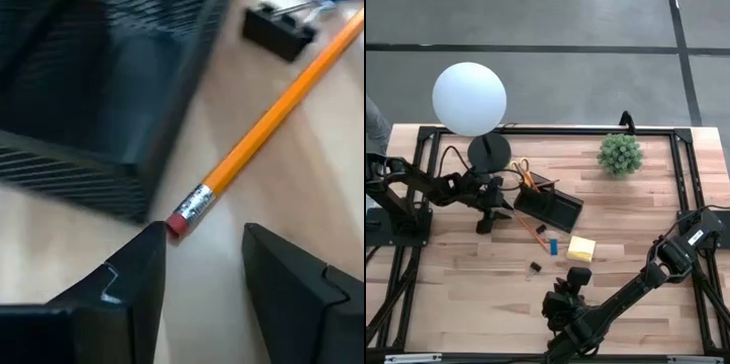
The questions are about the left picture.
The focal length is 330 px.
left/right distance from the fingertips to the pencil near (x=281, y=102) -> 1.2 in right
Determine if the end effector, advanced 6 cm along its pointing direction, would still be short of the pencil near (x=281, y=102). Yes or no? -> no
